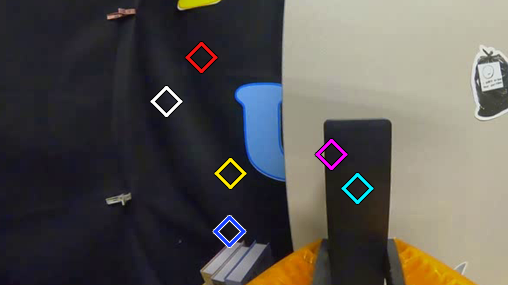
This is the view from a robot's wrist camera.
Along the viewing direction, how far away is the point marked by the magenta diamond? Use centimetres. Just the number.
11.5
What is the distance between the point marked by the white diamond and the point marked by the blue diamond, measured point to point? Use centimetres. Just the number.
45.6
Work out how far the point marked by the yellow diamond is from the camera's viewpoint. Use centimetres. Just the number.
77.5
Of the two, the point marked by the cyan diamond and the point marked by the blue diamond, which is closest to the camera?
point marked by the cyan diamond
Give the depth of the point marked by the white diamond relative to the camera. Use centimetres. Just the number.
80.0
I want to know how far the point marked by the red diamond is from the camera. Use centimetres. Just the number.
75.6
